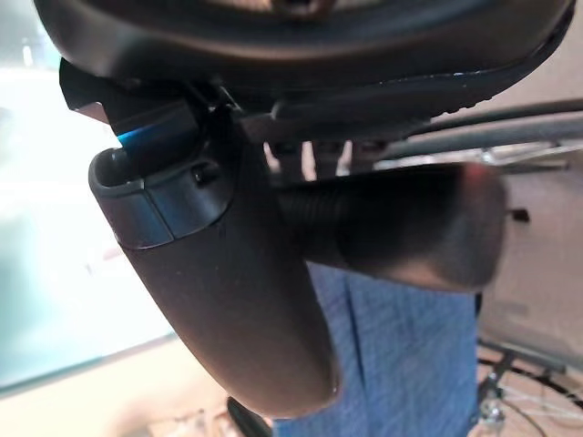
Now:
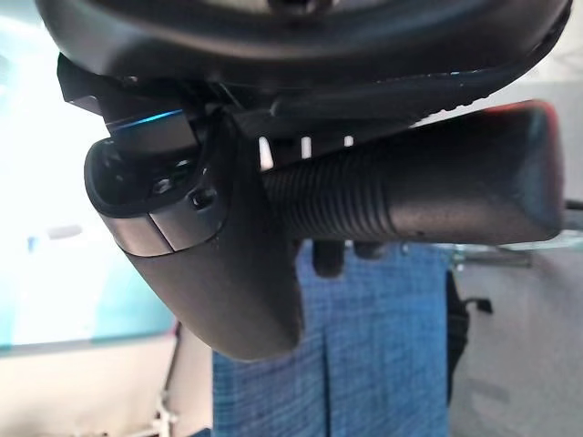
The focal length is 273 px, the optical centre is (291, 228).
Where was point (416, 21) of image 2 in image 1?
on the gripper
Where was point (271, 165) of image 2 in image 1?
hidden
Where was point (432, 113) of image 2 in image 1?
on the gripper
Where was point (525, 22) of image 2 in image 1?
on the gripper
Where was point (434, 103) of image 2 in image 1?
on the gripper
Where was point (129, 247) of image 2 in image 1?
on the gripper
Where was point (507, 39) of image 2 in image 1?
on the gripper
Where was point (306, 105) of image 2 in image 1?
on the gripper
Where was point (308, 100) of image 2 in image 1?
on the gripper
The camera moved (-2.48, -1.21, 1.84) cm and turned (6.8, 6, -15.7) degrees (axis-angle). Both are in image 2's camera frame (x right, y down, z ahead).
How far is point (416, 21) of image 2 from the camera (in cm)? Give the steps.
Same point in image 1: it moves with the camera, so can't triangulate
Estimated depth ≈ 4.6 cm
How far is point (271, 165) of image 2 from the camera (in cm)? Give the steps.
Same point in image 1: hidden, so can't triangulate
Estimated depth ≈ 10.2 cm
